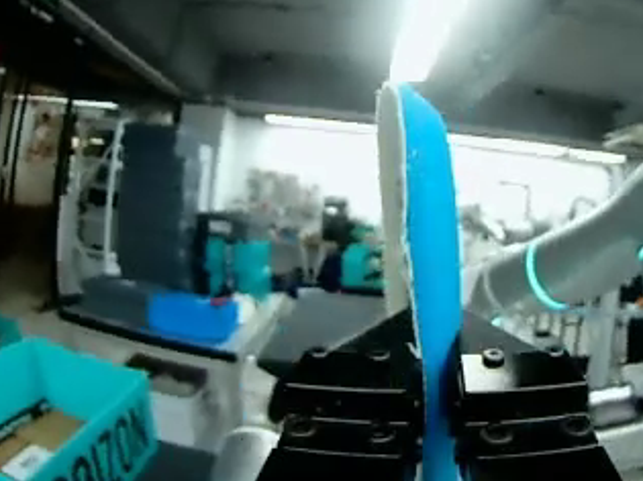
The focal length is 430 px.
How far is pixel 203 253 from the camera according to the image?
81.10 inches

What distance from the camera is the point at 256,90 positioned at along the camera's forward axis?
5.56 metres

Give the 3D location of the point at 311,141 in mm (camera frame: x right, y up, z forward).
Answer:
(-157, 1336, 5819)

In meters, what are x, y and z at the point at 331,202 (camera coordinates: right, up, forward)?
(0.138, 0.501, 5.777)

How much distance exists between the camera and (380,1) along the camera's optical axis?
3.45 meters

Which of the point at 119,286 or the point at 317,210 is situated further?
the point at 317,210

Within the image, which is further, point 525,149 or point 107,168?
point 525,149

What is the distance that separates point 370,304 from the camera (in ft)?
7.49

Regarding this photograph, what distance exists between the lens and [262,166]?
5.93 meters

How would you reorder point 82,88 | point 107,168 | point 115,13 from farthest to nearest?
point 82,88 → point 107,168 → point 115,13

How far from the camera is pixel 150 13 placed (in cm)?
386.7

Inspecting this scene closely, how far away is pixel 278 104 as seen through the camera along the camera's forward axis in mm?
5477

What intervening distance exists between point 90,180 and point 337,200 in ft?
10.41

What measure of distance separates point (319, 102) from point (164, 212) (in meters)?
4.02

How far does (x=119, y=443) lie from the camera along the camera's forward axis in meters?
0.57

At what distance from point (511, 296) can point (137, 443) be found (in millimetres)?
636

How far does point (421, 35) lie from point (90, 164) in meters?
3.60
